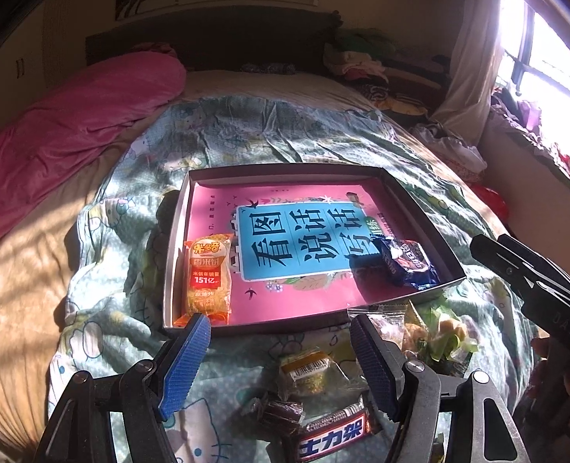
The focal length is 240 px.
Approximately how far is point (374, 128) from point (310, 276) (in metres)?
0.567

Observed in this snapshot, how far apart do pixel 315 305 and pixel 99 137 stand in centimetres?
61.8

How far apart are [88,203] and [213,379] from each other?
13.15 inches

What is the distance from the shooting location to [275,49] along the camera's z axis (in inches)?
58.85

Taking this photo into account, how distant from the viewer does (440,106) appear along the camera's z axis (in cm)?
133.7

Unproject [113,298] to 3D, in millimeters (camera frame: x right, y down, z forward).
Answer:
(-160, 59, 178)

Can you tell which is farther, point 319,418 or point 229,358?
point 229,358

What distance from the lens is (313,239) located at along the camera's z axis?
0.884ft

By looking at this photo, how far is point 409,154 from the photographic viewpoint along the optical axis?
52.0 cm

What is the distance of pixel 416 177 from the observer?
44.4cm

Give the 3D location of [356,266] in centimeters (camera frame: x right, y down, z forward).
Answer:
(7.5, 3.6, 24.6)

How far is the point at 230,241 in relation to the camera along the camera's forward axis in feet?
0.758

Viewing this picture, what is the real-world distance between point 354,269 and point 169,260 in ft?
0.598

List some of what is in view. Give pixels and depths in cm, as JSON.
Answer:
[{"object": "barcode label", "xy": [307, 371], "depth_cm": 14.8}, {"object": "orange rice-cracker packet", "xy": [207, 277], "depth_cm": 19.4}, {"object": "shallow grey cardboard box lid", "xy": [410, 210], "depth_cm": 30.8}, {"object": "small dark-wrapped sweet", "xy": [277, 410], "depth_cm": 13.0}]

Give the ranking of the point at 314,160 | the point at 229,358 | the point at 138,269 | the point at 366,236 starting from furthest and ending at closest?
the point at 314,160 > the point at 366,236 > the point at 138,269 > the point at 229,358

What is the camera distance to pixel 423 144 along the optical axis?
49.69 inches

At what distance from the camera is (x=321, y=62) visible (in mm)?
1589

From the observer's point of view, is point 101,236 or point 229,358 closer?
point 229,358
